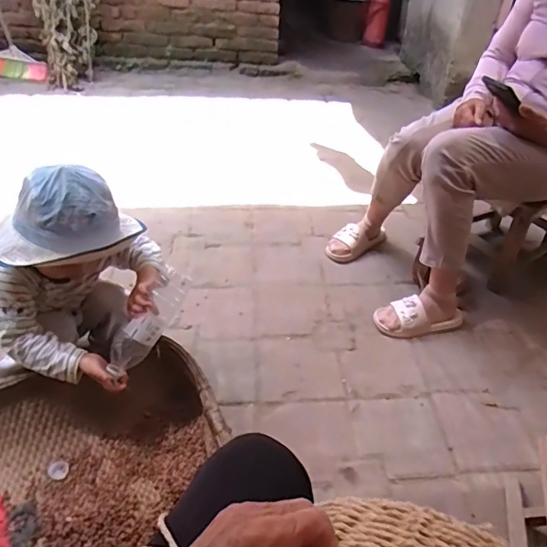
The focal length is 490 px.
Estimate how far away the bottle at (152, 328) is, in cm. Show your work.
Edge pixels: (184, 274), (111, 375)
Actual size: about 22.3 cm
Apparent size = sqrt((184 - 111)^2 + (375 - 274)^2) = 125 px
Depth = focal length * actual size / apparent size = 490 * 22.3 / 125 = 87.4 cm
